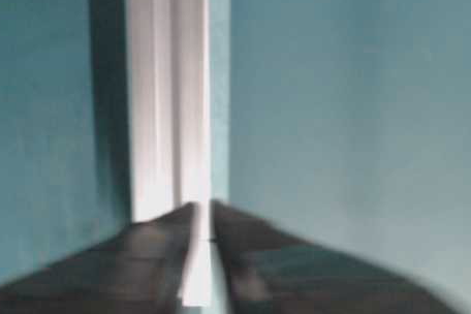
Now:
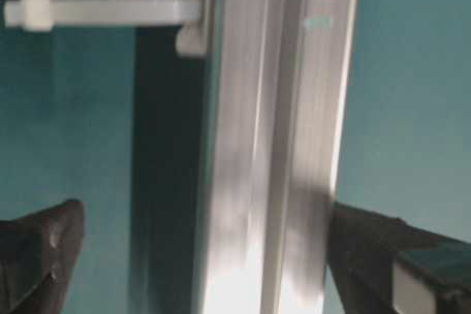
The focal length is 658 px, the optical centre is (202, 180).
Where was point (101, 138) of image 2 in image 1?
[72, 64]
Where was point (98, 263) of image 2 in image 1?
[75, 154]
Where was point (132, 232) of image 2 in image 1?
[97, 130]
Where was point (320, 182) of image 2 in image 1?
[199, 59]
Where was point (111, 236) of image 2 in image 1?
[82, 133]
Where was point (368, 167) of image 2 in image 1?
[252, 75]
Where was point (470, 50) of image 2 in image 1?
out of view
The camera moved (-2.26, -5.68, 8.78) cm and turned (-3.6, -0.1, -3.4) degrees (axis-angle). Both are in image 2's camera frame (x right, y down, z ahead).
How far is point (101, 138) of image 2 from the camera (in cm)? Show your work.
Same point in image 1: (72, 64)
Lens distortion: small
With the camera's turn undone = (72, 64) rotated by (3.6, 0.1, 3.4) degrees = (80, 13)
Disparity in y = 13 − 138 = -125 px
Pixels from centre = 13 − 180 = -167 px
Depth = (focal length × move down − pixels from centre × move ahead) / disparity = (658 × (-5.68) − (-167) × 8.78) / (-125) = (-3737.44 − (-1466.26)) / (-125) = -2271.18 / (-125) = 18.2 cm
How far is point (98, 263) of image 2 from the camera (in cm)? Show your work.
Same point in image 1: (75, 154)
Lens distortion: small
With the camera's turn undone = (75, 154) rotated by (3.6, 0.1, 3.4) degrees = (79, 105)
Disparity in y = 105 − 263 = -158 px
Pixels from centre = 105 − 180 = -75 px
Depth = (focal length × move down − pixels from centre × move ahead) / disparity = (658 × (-5.68) − (-75) × 8.78) / (-158) = (-3737.44 − (-658.5)) / (-158) = -3078.94 / (-158) = 19.5 cm
